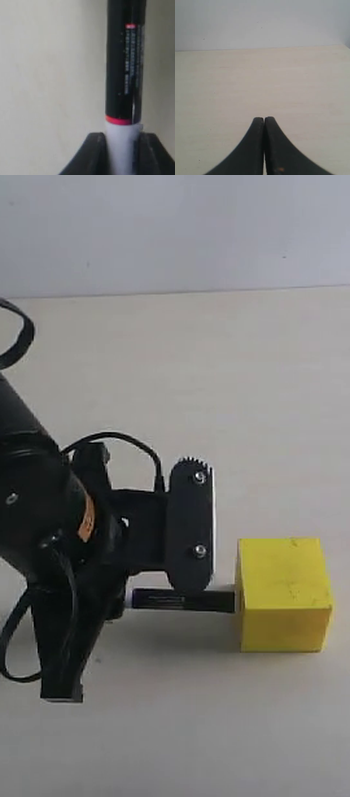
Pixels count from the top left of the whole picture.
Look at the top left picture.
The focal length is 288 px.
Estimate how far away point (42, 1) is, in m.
0.15
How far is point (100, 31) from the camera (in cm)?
14.5
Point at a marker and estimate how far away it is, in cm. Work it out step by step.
Pixel: (124, 74)
Opposite edges: (106, 90), (141, 91)
Apparent size = sqrt((141 - 106)^2 + (91 - 90)^2) = 35 px
Actual size ≈ 1.3 cm
Distance from the camera = focal length * actual size / apparent size = 288 * 1.3 / 35 = 10.7 cm
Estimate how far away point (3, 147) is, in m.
0.18
